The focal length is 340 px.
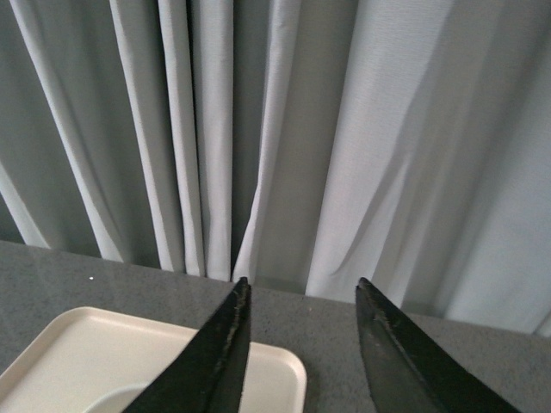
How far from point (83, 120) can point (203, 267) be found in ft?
0.796

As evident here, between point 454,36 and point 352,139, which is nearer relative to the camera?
point 454,36

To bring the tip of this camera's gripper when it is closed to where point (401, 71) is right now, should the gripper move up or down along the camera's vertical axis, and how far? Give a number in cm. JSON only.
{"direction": "up", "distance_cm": 13.5}

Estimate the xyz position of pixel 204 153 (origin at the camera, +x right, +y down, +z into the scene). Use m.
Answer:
(-0.079, -0.063, 0.380)

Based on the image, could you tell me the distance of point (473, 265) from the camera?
0.399m

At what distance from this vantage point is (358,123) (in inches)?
12.41

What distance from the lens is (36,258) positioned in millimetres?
517

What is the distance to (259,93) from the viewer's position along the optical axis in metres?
0.347

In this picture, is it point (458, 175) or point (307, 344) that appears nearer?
point (458, 175)

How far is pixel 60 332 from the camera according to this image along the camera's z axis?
40.1cm

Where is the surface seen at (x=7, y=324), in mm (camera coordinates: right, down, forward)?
(-325, 138, 411)

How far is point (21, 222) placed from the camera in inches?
20.06

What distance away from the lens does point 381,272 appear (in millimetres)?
415

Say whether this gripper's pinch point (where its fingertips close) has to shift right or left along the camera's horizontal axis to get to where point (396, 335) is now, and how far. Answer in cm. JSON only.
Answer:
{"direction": "right", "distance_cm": 1.8}

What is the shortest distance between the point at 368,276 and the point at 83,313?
35.5 centimetres

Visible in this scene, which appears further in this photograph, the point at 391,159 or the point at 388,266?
the point at 388,266

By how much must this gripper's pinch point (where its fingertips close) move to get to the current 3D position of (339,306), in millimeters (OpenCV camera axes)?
(77, 106, 355)

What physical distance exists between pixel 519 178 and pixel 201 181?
1.096ft

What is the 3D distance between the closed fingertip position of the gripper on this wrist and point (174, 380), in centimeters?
4.8

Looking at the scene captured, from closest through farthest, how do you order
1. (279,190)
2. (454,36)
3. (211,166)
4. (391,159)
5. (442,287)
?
(454,36), (391,159), (211,166), (279,190), (442,287)

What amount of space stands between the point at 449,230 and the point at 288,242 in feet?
0.641

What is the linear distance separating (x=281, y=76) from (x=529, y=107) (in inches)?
8.84

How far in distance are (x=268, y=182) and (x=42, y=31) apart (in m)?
0.275

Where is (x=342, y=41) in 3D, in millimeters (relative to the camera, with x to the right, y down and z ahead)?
(61, -156, 315)

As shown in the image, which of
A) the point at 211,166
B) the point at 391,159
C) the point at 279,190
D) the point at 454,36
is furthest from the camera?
the point at 279,190

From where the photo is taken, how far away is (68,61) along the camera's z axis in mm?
365

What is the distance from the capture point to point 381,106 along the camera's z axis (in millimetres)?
295
